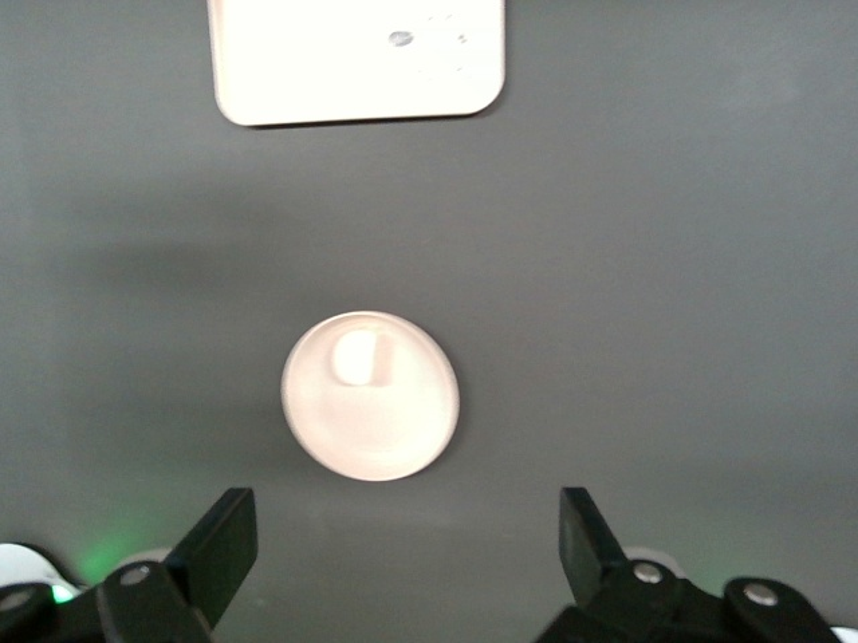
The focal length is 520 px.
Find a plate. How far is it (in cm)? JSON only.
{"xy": [389, 429], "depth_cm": 59.4}
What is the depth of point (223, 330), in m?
0.615
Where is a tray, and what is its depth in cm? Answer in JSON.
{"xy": [357, 60], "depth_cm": 53.4}
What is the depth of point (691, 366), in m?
0.545
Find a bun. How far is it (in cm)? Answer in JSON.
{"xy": [357, 356], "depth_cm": 54.9}
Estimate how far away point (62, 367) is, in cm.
65.6
